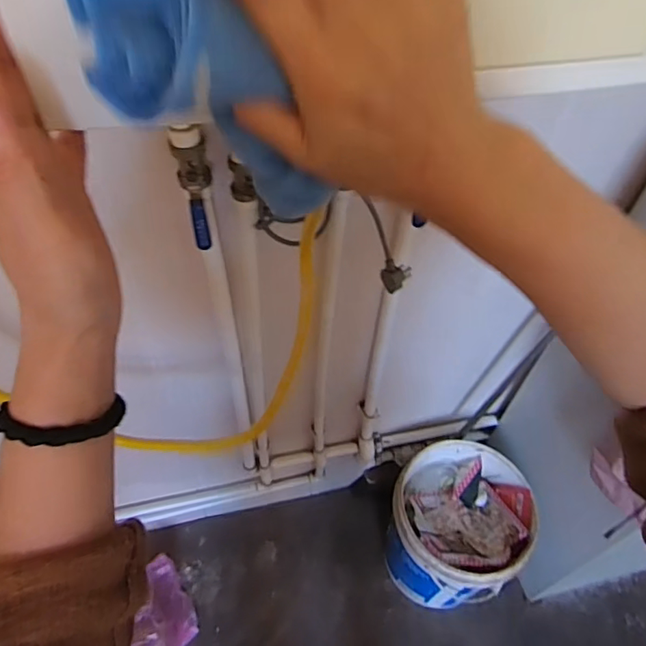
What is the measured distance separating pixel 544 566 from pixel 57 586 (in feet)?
4.622

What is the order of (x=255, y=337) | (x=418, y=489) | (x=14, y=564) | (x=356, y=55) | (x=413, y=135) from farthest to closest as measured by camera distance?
1. (x=418, y=489)
2. (x=255, y=337)
3. (x=14, y=564)
4. (x=413, y=135)
5. (x=356, y=55)

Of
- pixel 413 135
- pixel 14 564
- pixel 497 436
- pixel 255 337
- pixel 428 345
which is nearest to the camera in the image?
pixel 413 135

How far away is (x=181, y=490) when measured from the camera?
1236 mm

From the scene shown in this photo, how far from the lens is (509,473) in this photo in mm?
1235

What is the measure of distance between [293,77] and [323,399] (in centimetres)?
92.9

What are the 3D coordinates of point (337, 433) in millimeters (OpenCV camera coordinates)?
(33, 262, 1262)

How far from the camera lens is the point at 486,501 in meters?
1.244

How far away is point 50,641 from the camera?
9.27 inches

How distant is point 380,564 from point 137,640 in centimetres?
60.5

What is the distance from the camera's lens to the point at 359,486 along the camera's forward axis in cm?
146.1

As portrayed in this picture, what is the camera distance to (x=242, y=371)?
90.9cm

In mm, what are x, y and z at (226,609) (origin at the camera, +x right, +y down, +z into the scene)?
(-241, 712, 1325)

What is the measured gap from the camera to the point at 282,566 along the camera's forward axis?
1395 millimetres

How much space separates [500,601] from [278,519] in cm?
61.3

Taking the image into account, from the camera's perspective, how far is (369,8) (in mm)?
181

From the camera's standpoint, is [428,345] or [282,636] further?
[282,636]

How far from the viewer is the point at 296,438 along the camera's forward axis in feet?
3.906

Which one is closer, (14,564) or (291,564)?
(14,564)

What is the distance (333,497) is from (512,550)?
497 millimetres

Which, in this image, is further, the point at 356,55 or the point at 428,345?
the point at 428,345

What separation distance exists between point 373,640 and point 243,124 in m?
1.367

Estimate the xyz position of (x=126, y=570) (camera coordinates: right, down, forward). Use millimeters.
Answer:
(-99, 125, 269)
